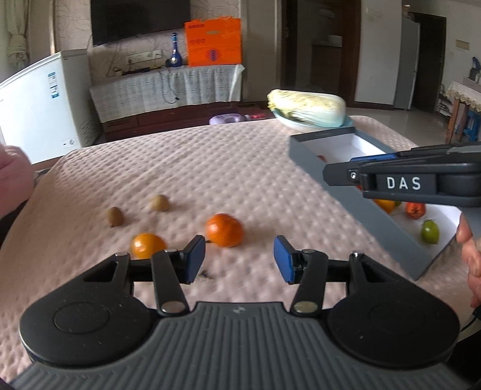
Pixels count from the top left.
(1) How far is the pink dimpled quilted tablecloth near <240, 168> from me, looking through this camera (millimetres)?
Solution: 375 millimetres.
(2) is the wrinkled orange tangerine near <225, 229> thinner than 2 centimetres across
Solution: Nope.
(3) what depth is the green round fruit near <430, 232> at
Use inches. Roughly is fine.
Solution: 8 inches.
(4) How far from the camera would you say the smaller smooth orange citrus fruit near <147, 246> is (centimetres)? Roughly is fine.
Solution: 21 centimetres.
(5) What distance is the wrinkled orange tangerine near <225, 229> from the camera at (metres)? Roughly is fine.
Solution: 0.23 metres.
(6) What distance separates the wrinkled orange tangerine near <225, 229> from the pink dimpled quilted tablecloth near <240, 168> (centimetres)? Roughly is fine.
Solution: 17 centimetres.
